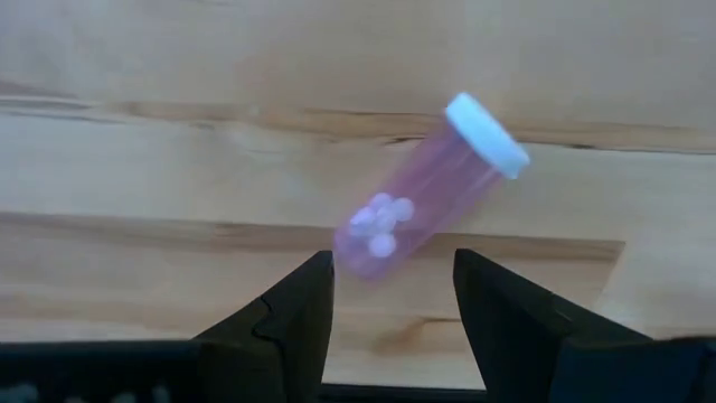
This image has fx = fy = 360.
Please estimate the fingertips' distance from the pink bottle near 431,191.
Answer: 32 mm.
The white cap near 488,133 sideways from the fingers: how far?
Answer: 27 mm right.
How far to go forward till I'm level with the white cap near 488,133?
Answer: 13 mm.
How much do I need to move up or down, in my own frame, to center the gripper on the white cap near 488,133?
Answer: 37 mm up.
